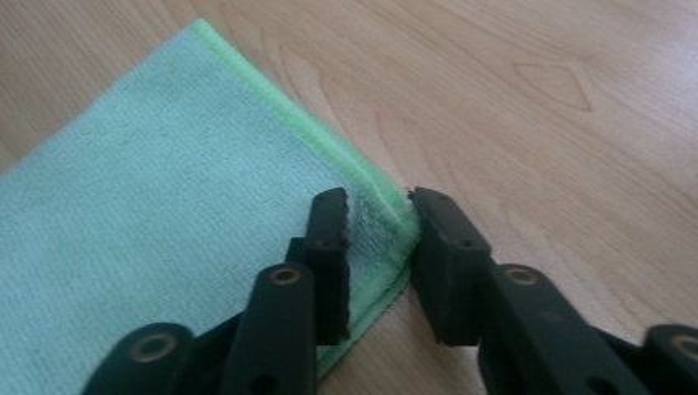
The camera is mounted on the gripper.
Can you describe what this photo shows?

Two black gripper fingers are closing around the corner of a blue-green cloth with a brighter green border. The cloth lies on a light brown surface with a wood-grain pattern.

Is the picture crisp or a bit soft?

A bit soft

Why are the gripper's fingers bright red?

They aren't red; they're black.

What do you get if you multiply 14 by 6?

84

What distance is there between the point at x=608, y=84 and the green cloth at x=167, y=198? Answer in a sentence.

A string stretched from the point at x=608, y=84 to the green cloth at x=167, y=198 would measure 154 mm.

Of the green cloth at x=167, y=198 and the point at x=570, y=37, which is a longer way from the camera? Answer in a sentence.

When the green cloth at x=167, y=198 and the point at x=570, y=37 are compared by camera distance, the farther is the point at x=570, y=37.

